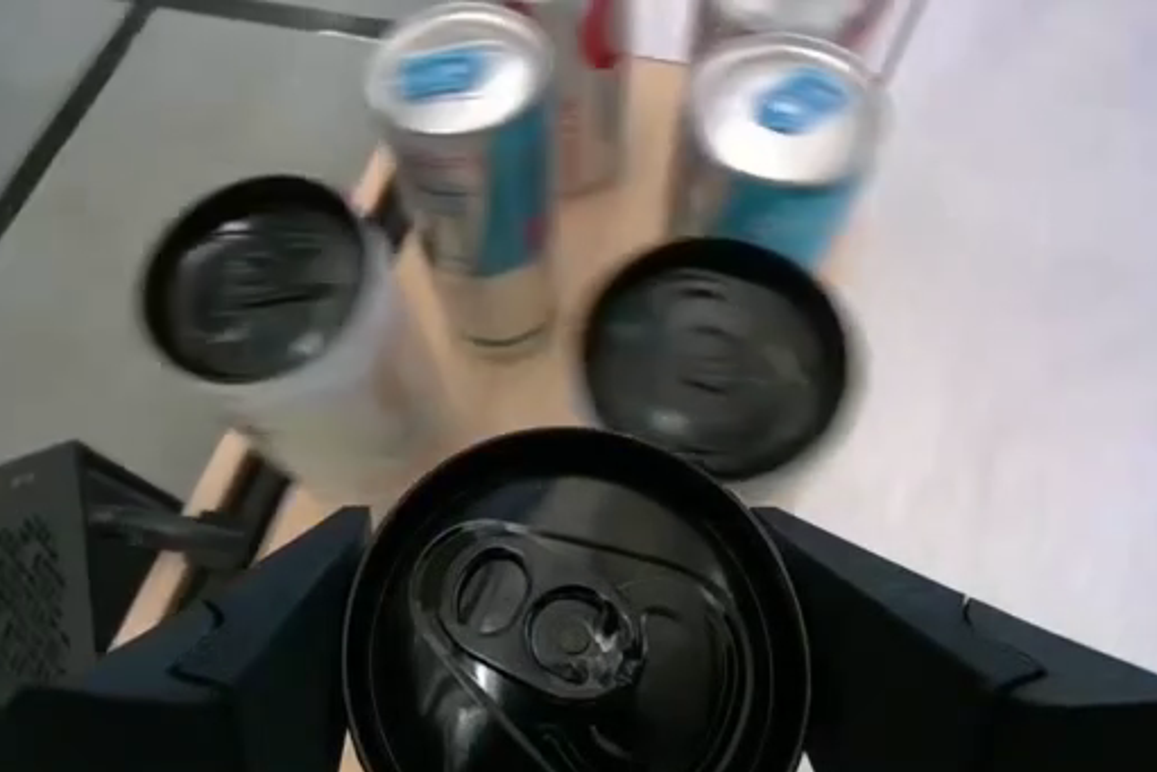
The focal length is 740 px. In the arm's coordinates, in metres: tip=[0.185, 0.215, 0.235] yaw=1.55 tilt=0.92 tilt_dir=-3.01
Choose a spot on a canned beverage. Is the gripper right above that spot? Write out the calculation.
Canned beverage: at (571, 641)
Spot straight below the gripper: (561, 542)
Error right in the image ≈ 0.002 m
Error up in the image ≈ -0.019 m
Image right, in the arm's axes = (cos(yaw), sin(yaw)) = (cos(1.55), sin(1.55)) = (0.021, 1.000)
Image up, in the arm's axes = (-sin(yaw), cos(yaw)) = (-1.000, 0.021)
Move = error right × image right + error up × image up = 0.002 × (0.021, 1.000) + (-0.019) × (-1.000, 0.021) = (0.019, 0.002) m
New position = tip + move = (0.185, 0.215) + (0.019, 0.002) = (0.204, 0.217) m
Distance to move = √(0.019² + 0.002²) = 0.019 m
Lined up (within 0.02 m)? 0.019 < 0.02, so yes
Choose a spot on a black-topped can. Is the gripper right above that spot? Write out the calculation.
Black-topped can: at (714, 358)
Spot straight below the gripper: (561, 542)
Error right in the image ≈ 0.030 m
Error up in the image ≈ 0.047 m
Image right, in the arm's axes = (cos(yaw), sin(yaw)) = (cos(1.55), sin(1.55)) = (0.021, 1.000)
Image up, in the arm's axes = (-sin(yaw), cos(yaw)) = (-1.000, 0.021)
Move = error right × image right + error up × image up = 0.030 × (0.021, 1.000) + 0.047 × (-1.000, 0.021) = (-0.046, 0.031) m
New position = tip + move = (0.185, 0.215) + (-0.046, 0.031) = (0.139, 0.246) m
Distance to move = √((-0.046)² + 0.031²) = 0.055 m
Lined up (within 0.02 m)? 0.055 ≥ 0.02, so no
